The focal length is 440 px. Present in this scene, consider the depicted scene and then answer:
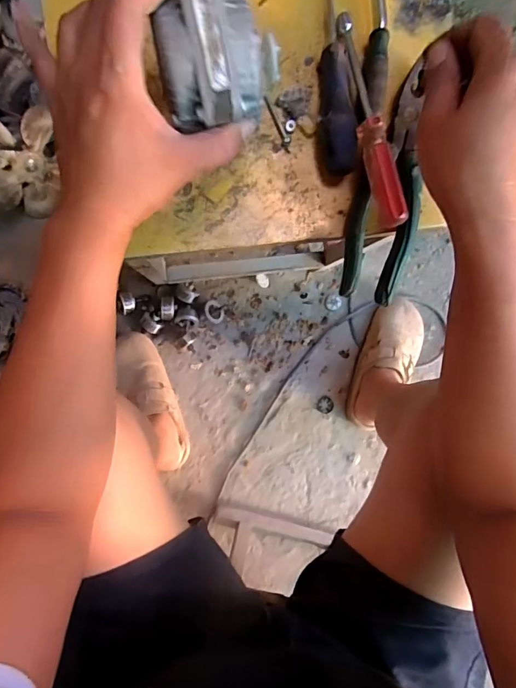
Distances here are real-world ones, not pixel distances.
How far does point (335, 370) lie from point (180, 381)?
29.5 cm

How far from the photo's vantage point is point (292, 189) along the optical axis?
38.7 centimetres

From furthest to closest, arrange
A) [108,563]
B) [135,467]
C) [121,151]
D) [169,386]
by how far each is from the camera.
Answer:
[169,386] → [135,467] → [108,563] → [121,151]

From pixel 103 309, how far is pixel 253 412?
543 millimetres

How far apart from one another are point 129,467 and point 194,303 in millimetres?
431

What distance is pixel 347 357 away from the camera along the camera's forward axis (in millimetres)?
841

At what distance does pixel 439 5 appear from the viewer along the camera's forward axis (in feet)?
1.283

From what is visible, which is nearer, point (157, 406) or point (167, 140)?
point (167, 140)

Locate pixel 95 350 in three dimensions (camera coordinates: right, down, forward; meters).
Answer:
(-0.107, 0.005, 0.291)

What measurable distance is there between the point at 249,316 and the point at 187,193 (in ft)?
1.454

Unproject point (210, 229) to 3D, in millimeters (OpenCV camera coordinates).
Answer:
(-40, -96, 380)

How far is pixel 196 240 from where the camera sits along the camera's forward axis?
379mm

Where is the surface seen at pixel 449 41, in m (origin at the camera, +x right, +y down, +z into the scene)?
(0.124, -0.194, 0.296)

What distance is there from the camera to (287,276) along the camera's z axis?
826 millimetres

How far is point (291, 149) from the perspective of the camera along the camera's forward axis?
38.5 cm

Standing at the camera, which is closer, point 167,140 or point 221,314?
point 167,140

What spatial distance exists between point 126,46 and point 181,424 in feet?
1.955

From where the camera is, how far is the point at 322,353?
83.7cm

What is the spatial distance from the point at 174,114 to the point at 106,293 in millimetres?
124

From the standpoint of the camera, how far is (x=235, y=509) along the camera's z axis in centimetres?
79.8

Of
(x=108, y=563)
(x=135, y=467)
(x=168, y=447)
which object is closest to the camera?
(x=108, y=563)

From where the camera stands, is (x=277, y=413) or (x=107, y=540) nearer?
(x=107, y=540)

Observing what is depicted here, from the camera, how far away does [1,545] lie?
0.766ft
